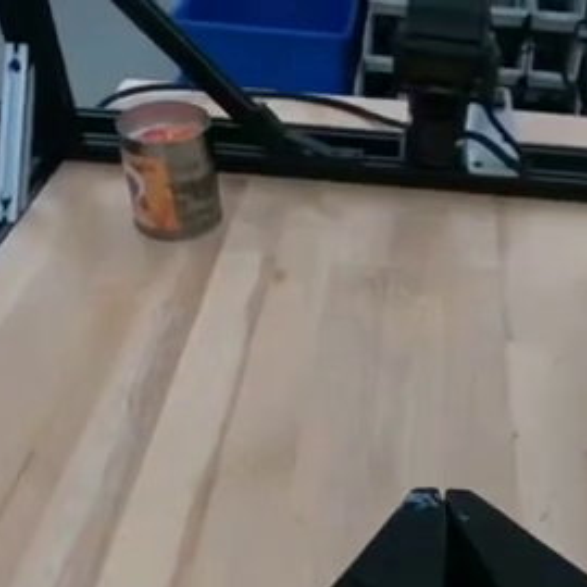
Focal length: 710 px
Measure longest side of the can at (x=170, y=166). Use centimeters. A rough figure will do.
11 centimetres

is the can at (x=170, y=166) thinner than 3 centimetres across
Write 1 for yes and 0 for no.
0

